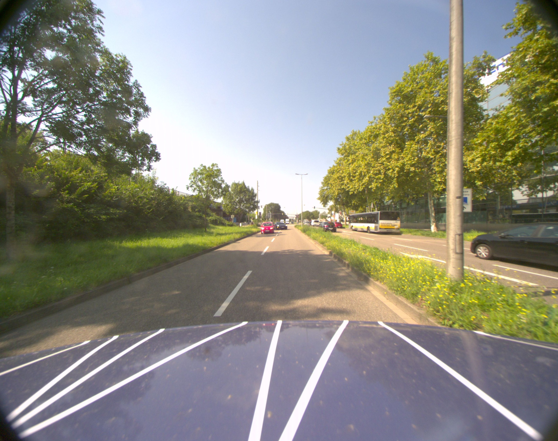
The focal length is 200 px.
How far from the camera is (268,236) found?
72.1ft

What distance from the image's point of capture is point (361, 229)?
27362 mm

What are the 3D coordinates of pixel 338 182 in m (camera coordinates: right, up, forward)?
(10.35, 7.05, 34.56)

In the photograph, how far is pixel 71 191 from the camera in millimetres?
11054

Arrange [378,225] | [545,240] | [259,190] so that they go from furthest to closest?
[259,190], [378,225], [545,240]

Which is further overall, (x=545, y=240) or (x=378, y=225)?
(x=378, y=225)

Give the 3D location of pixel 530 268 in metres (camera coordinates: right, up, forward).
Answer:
(8.56, -1.57, 6.69)

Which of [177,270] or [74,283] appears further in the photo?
[177,270]

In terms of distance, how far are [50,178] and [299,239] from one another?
15906 mm

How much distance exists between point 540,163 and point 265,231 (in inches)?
839

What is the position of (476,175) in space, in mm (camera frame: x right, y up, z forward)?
(16471, 3971, 16470)

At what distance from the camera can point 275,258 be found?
8.90 meters

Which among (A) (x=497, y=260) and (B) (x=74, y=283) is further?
(A) (x=497, y=260)

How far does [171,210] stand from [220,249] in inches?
403

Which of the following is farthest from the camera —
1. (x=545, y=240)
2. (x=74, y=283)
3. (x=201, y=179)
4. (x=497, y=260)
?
(x=201, y=179)

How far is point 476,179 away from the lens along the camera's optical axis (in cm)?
1643

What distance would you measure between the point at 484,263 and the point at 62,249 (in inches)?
683

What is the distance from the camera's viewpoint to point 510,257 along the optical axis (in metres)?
6.63

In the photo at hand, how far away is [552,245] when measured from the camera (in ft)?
18.6

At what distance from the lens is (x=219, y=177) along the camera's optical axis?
21782 millimetres

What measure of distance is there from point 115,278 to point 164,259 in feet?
7.11

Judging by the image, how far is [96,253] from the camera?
827 cm

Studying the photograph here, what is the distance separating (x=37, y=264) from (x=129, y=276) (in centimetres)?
387
